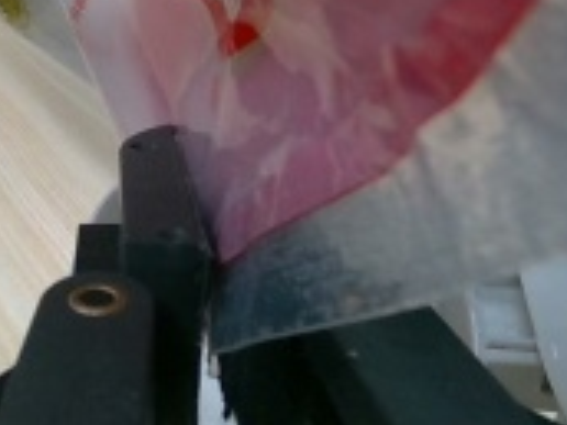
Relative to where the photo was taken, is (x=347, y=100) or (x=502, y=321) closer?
(x=347, y=100)

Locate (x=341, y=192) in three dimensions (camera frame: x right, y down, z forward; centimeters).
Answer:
(0.6, -0.2, 7.8)

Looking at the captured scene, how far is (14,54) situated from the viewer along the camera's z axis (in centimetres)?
36.1

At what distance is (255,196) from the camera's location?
87mm

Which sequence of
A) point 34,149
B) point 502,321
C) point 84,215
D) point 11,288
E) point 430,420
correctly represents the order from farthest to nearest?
point 34,149
point 84,215
point 11,288
point 502,321
point 430,420

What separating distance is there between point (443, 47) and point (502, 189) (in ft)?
0.046

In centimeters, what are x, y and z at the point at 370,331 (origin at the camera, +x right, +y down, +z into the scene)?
(0.8, 1.1, 7.5)

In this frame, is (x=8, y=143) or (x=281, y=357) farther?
(x=8, y=143)

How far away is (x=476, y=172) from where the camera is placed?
70mm

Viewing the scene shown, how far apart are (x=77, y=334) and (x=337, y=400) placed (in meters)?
0.024

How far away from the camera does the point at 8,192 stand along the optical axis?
0.964 feet

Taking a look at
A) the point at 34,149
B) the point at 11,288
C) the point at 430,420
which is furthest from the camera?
the point at 34,149

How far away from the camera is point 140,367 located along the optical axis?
0.063m

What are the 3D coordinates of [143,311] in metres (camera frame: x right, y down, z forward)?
(-0.014, 0.010, 0.070)

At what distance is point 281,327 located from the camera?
0.077 metres

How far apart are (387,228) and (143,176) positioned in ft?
0.116

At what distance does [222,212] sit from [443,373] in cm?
3.3

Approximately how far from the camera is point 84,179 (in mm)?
298

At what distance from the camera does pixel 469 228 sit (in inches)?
2.77

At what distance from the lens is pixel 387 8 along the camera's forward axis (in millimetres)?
73

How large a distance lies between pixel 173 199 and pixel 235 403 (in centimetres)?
2.5
